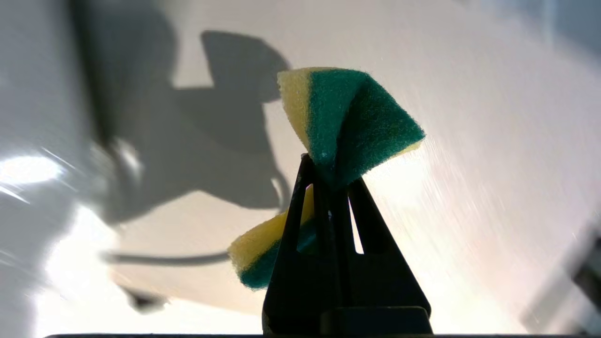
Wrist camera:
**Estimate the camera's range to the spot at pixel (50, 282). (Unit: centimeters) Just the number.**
26

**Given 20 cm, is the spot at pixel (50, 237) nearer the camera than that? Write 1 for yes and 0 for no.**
0

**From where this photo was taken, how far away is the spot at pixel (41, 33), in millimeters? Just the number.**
232

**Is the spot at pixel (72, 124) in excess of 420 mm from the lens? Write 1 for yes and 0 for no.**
0

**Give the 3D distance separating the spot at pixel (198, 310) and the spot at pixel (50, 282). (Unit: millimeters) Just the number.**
138

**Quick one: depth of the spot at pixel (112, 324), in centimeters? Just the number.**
29

